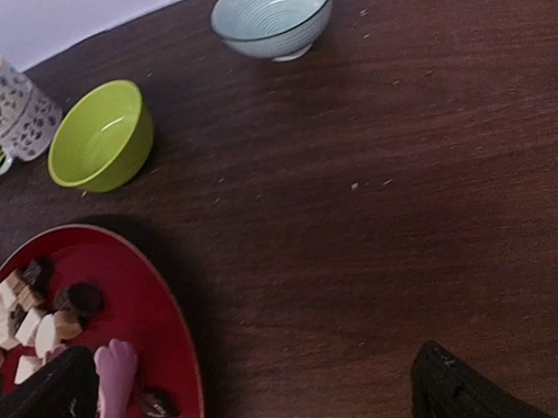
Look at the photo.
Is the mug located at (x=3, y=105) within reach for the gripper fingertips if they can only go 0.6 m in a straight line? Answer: yes
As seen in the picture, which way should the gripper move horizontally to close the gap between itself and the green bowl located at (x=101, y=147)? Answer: left
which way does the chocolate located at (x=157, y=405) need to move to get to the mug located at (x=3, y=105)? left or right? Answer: left
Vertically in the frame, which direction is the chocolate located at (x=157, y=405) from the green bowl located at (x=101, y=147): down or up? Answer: down
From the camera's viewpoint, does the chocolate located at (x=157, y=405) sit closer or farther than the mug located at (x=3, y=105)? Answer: closer
